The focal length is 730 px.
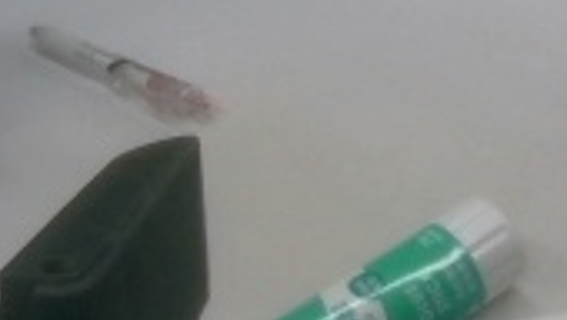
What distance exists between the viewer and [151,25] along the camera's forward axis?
1.201ft

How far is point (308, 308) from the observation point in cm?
17.2

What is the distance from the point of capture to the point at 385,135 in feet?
0.837

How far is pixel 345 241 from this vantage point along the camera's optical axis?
22.1 centimetres

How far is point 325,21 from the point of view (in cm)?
32.8

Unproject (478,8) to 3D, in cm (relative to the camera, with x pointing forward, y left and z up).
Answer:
(30.6, -8.6, 6.6)

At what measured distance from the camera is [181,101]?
0.984 feet

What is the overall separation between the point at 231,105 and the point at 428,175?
0.095 metres

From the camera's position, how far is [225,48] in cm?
33.1

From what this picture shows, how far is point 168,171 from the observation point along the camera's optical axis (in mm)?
91

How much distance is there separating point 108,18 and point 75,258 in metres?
0.328

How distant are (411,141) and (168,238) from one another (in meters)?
0.171

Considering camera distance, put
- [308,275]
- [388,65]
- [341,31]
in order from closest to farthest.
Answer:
1. [308,275]
2. [388,65]
3. [341,31]

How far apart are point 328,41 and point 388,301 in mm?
167

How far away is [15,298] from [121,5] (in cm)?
34.1

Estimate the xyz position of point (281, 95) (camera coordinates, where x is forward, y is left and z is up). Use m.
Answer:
(0.290, 0.000, 0.026)

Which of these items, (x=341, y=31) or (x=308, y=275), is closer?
(x=308, y=275)

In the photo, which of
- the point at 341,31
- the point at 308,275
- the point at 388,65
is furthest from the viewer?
the point at 341,31

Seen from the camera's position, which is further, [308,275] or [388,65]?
[388,65]

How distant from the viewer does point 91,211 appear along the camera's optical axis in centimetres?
8.3

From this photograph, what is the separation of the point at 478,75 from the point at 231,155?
97 millimetres

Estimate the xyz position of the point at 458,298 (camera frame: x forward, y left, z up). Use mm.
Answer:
(173, -43, -34)
